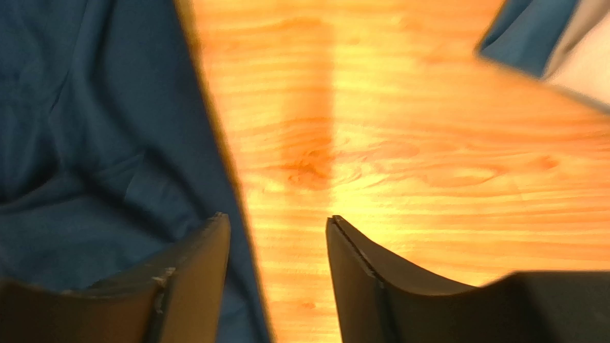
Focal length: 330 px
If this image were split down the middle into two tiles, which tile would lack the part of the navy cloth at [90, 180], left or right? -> right
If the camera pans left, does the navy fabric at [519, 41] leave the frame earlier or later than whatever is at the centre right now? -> earlier
